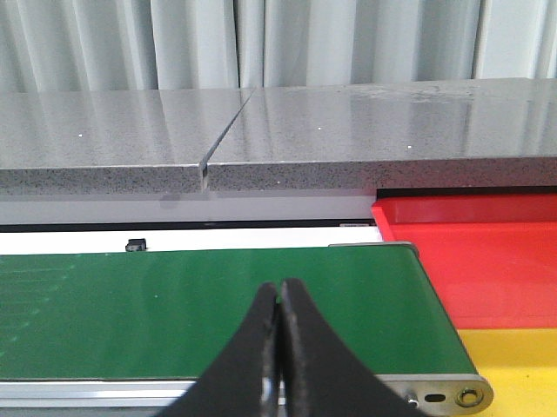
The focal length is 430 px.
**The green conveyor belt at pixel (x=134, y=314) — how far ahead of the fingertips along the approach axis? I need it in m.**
0.165

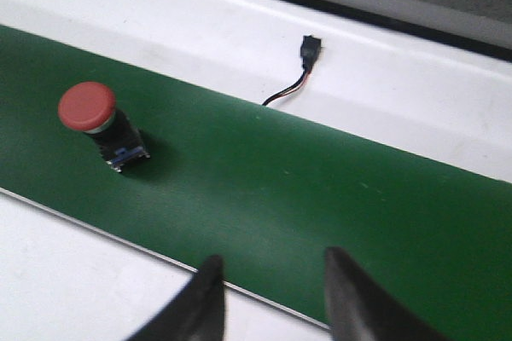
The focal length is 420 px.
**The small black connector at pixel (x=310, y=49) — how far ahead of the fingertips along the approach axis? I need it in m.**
0.365

